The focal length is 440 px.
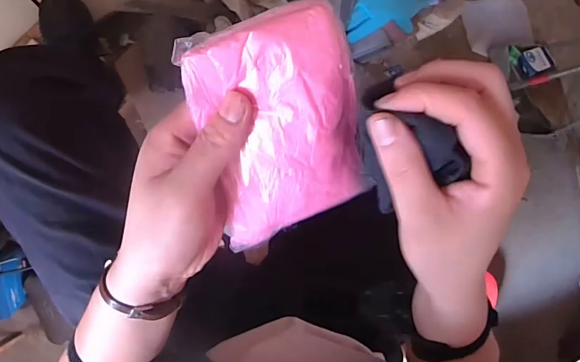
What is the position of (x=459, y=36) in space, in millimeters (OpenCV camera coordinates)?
(535, -413, 1238)

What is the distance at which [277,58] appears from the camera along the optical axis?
20.9 centimetres

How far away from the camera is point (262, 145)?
0.233 metres

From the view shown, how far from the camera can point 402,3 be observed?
80.8 cm

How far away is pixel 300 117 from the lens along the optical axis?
22.9cm

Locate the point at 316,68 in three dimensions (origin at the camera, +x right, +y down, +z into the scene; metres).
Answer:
(0.014, -0.055, 0.216)

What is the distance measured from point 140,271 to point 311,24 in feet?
0.530

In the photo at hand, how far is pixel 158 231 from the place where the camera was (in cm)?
22.3

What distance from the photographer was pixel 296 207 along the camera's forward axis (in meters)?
0.261

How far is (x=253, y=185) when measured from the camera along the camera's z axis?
0.247m

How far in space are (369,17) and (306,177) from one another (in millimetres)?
673

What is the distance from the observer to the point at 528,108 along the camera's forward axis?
1282mm

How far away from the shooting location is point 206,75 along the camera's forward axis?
0.684 feet

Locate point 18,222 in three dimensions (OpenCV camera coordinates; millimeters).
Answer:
(-247, 49, 355)
